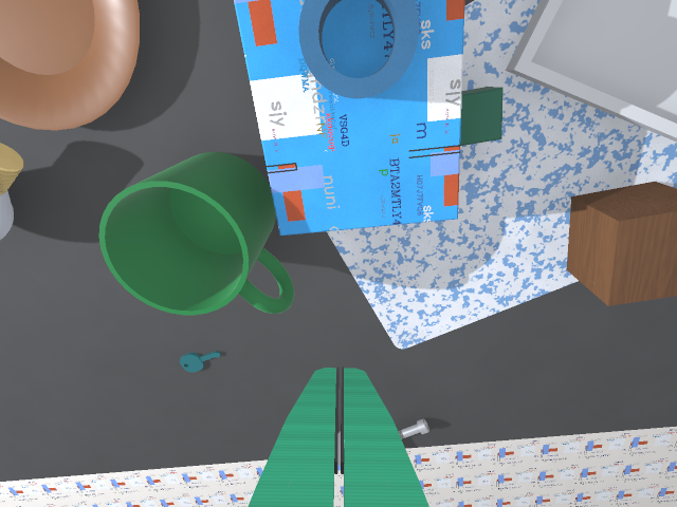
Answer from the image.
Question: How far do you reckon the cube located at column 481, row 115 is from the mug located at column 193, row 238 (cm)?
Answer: 21.3

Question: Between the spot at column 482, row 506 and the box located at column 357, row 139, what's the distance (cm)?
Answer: 182.6

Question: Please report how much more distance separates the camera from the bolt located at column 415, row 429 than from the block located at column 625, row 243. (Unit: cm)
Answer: 13.3

